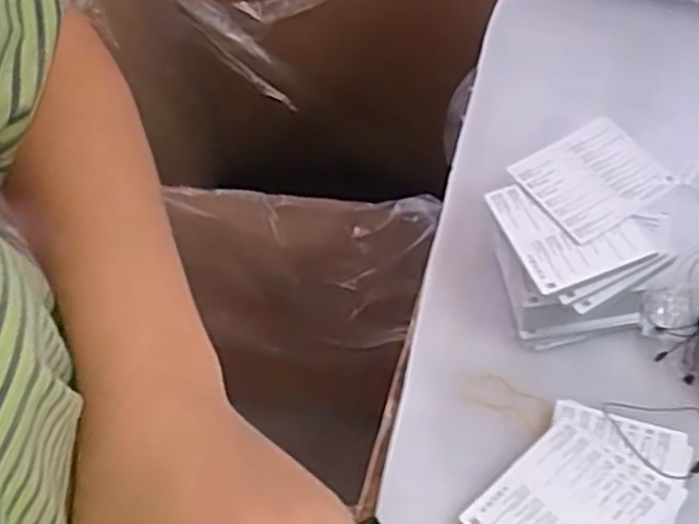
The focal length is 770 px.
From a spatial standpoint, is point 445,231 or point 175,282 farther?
point 445,231

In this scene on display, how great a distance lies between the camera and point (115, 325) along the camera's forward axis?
0.967ft

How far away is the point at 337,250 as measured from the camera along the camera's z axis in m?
0.92

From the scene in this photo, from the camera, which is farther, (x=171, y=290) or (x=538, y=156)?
(x=538, y=156)

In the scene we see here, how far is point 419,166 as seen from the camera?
1467mm

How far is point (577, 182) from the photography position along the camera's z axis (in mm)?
563

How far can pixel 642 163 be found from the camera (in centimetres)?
56.3

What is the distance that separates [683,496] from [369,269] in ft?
1.73

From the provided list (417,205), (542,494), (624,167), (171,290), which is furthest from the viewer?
(417,205)

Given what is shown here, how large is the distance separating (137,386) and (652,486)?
34.3 cm

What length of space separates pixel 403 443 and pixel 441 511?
0.06m

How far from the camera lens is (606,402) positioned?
524 millimetres

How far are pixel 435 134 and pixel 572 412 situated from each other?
95.6cm

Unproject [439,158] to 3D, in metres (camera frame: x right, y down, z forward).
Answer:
(0.170, -0.192, 1.430)

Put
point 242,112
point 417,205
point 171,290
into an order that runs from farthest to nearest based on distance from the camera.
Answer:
point 242,112 → point 417,205 → point 171,290

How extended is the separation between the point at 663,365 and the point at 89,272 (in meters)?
0.40

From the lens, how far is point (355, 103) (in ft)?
4.64

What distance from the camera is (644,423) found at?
0.50 meters

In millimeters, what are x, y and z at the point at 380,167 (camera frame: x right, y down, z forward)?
(64, -182, 1495)

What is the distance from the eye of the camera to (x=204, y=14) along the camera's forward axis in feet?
4.43

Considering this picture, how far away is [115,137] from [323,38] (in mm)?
1033

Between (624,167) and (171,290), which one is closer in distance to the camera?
(171,290)

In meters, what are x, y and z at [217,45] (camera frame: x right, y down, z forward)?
(-0.227, -0.383, 1.413)
